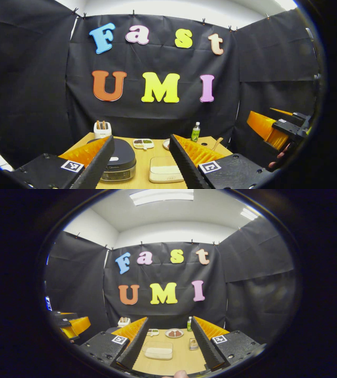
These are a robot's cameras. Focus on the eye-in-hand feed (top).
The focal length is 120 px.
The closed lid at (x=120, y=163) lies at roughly 336 millimeters from the camera.
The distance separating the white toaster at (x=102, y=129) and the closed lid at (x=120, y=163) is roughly 403 millimeters.
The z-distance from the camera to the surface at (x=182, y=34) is 1043 millimeters.
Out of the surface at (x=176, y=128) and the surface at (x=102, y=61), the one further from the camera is the surface at (x=176, y=128).
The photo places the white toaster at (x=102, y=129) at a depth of 652 millimeters.
